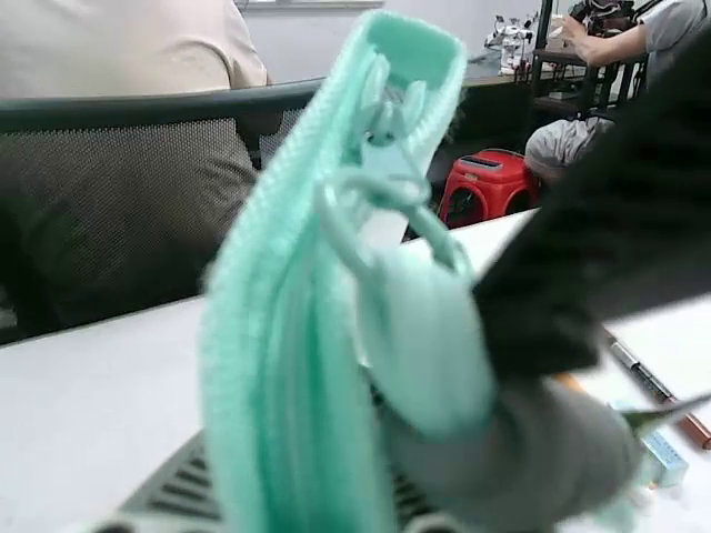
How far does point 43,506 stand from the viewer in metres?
0.27

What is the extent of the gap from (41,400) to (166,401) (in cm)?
8.4

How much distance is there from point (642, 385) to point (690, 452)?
0.05m

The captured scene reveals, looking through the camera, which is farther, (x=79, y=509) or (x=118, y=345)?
(x=118, y=345)

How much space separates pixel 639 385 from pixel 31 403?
15.83 inches

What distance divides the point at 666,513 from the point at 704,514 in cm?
2.1

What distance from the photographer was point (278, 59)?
1937 mm

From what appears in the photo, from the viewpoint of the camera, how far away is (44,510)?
0.27 m

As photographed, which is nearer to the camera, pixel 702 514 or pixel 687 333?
pixel 702 514

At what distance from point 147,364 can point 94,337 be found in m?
0.06

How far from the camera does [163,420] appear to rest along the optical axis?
316 mm

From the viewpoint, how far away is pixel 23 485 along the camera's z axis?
280mm

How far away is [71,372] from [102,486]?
10.5cm

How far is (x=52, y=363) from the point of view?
0.36 metres

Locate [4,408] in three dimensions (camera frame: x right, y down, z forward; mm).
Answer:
(-228, 94, 327)

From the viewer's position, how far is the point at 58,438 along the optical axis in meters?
0.31

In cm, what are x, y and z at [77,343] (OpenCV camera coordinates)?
(-20.7, 5.9, 37.6)

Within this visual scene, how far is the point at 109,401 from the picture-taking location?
12.99 inches

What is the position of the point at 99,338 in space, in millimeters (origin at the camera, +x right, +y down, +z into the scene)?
(-193, 56, 381)

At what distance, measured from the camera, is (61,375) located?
35.0 centimetres
